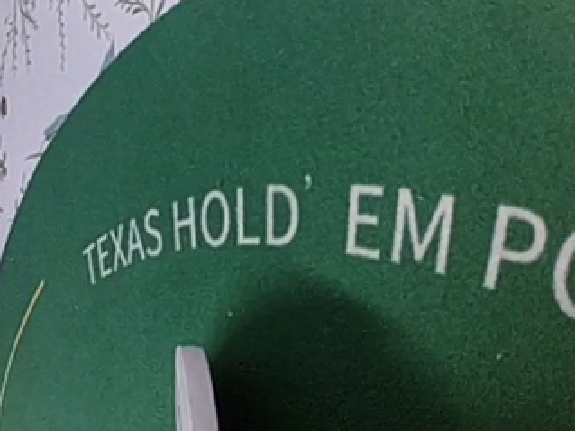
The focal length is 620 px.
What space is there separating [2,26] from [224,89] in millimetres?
188

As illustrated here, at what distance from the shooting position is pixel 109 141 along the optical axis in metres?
0.151

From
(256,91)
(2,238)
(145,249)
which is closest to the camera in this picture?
(256,91)

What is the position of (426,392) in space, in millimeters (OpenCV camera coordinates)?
(19, 23, 78)

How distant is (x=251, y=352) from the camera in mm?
106

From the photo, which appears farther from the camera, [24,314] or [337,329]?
[24,314]

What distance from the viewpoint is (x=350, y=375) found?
89mm

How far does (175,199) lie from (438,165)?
65 mm

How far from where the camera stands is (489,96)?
7.3 centimetres

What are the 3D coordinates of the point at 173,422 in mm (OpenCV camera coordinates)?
(-24, 45, 125)

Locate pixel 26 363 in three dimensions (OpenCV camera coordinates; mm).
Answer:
(-92, 54, 201)

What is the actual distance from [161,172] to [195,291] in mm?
28

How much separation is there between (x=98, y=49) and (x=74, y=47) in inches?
0.72

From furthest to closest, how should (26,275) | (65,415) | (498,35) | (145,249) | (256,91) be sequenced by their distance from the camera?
(26,275)
(65,415)
(145,249)
(256,91)
(498,35)

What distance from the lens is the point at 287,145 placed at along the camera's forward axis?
0.101m

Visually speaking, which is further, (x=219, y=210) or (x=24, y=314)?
(x=24, y=314)

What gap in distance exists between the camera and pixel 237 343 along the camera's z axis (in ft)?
0.359

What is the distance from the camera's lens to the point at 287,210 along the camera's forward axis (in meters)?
0.100

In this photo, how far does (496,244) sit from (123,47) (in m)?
0.109

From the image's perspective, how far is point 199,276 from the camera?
0.119 m

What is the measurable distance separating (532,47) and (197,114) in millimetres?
71

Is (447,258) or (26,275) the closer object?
(447,258)

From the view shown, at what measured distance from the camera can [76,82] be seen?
0.176 meters
